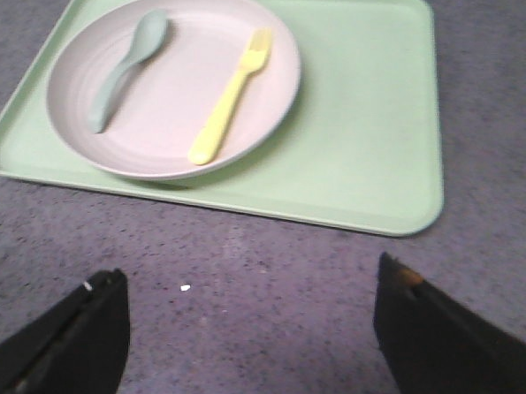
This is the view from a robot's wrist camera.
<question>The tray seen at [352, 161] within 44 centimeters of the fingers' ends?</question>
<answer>yes</answer>
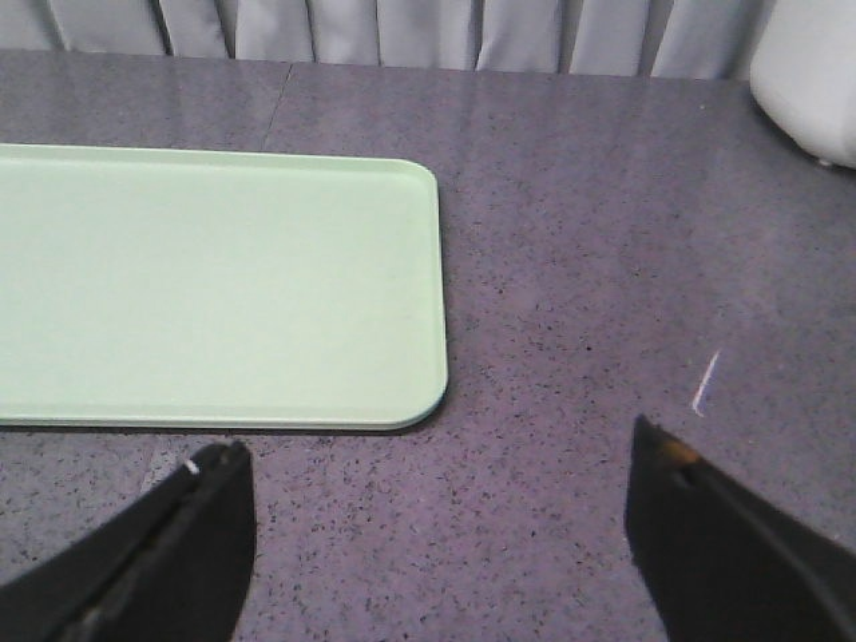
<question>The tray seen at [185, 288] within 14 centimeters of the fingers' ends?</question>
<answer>no</answer>
